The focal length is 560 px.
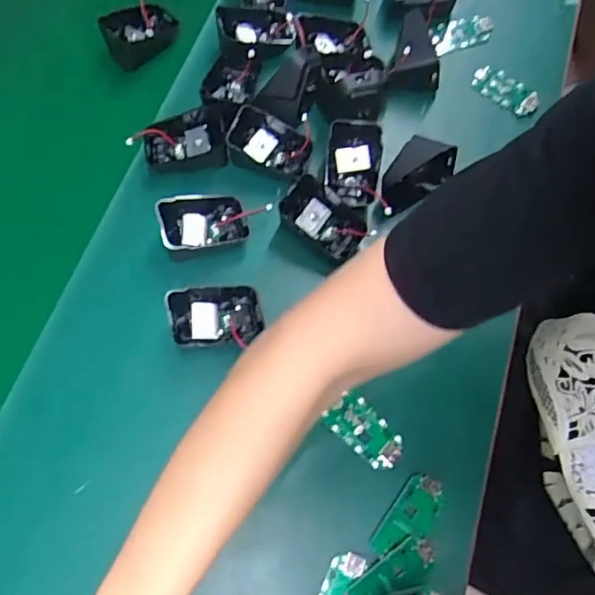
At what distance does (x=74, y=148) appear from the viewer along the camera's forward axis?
69.0cm

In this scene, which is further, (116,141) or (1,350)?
(1,350)

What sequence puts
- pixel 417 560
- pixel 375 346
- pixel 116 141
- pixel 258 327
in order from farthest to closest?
pixel 116 141 > pixel 258 327 > pixel 417 560 > pixel 375 346

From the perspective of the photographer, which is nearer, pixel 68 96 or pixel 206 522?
pixel 206 522

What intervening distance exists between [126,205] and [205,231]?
0.07m

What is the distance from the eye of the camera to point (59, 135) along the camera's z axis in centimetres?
67.2

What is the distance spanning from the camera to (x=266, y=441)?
11.63 inches

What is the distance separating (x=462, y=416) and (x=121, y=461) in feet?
0.94

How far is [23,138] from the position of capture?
66.0 cm

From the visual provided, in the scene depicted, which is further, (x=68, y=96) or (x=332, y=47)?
(x=68, y=96)

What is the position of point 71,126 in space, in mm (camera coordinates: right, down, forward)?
(-269, -204, 668)

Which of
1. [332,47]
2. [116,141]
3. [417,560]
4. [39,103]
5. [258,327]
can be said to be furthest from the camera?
[116,141]

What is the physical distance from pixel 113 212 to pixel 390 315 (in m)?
0.28

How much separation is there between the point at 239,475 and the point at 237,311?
158 mm

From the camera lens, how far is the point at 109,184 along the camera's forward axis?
0.74 m

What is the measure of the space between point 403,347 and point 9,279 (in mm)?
645

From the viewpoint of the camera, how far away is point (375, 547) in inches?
14.93

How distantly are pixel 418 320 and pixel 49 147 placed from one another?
571 millimetres

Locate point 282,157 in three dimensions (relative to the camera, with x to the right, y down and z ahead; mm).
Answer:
(-12, -119, 476)

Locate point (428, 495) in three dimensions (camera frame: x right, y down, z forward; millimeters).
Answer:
(92, 138, 392)

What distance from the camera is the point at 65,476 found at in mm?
396

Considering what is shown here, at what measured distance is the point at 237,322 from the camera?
0.43m

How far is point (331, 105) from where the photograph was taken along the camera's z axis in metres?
0.47
